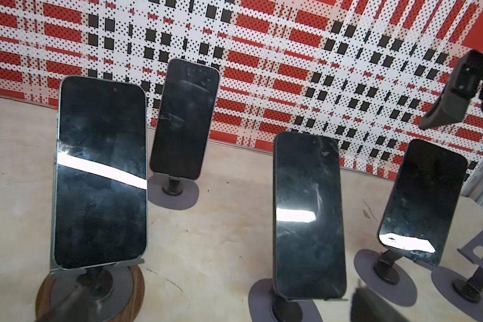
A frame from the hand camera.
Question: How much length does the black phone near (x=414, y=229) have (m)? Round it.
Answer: 0.14 m

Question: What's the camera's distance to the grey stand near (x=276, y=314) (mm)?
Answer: 290 mm

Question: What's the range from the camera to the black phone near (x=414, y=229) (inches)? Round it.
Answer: 14 in

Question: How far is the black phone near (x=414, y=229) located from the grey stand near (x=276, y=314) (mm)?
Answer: 203 mm

